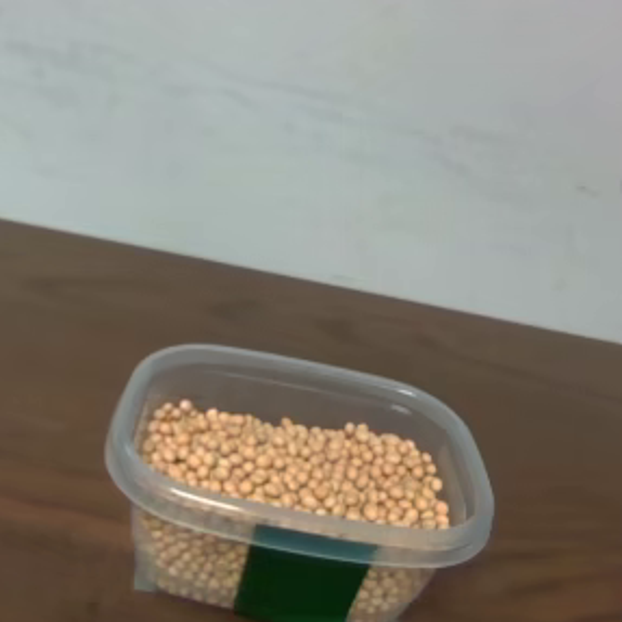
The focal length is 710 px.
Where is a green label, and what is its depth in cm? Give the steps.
Position in the image: (300, 588)
Edge pixels: (245, 565), (356, 595)
Size in the image = sqrt((356 - 245)**2 + (595 - 565)**2) = 115 px
True size ~ 4.5 cm
Depth = focal length * true size / size in the image = 710 * 4.5 / 115 = 27.8 cm
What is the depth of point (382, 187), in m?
0.59
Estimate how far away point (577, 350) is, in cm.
62.1
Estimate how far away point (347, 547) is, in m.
0.25
